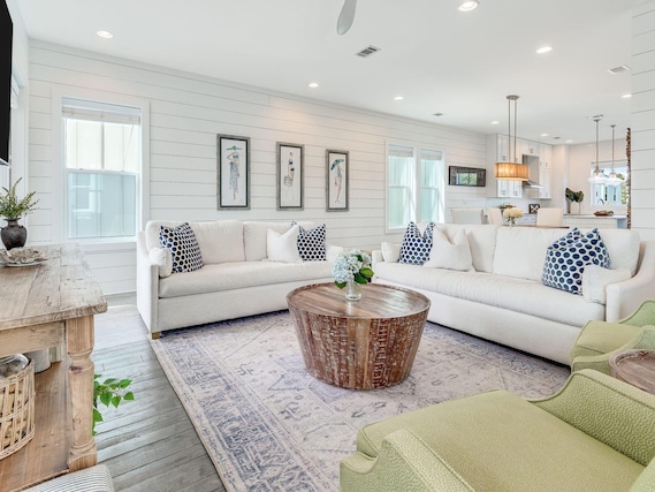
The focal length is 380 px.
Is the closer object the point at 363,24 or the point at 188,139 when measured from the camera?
the point at 363,24

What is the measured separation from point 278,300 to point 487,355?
2.01 meters

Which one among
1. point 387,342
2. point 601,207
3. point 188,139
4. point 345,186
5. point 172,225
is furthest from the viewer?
point 601,207

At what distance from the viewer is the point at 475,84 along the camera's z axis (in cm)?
533

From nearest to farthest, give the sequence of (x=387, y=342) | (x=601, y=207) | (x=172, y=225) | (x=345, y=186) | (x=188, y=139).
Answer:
(x=387, y=342)
(x=172, y=225)
(x=188, y=139)
(x=345, y=186)
(x=601, y=207)

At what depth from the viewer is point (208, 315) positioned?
348 cm

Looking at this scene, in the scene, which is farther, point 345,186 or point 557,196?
point 557,196

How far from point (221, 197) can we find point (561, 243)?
3.88 meters

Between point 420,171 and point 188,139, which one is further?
point 420,171

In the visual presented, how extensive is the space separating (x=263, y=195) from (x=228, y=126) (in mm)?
1040

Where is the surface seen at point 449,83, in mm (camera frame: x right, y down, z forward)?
(1673, -2234, 5305)

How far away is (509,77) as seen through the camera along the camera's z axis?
5.06m

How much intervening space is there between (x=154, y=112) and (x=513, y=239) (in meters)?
4.22

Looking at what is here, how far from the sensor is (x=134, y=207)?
15.0 ft

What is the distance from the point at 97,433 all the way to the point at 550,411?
196 cm

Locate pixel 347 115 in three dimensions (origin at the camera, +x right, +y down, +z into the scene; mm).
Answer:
(320, -2168, 6363)

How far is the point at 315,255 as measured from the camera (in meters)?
4.46

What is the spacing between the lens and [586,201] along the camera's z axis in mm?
9816

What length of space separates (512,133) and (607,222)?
259 cm

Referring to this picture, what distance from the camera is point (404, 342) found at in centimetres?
234

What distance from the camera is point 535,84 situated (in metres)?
5.32

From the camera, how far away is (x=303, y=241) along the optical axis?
14.6ft

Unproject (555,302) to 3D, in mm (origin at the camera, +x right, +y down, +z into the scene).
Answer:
(1584, 393, 2713)
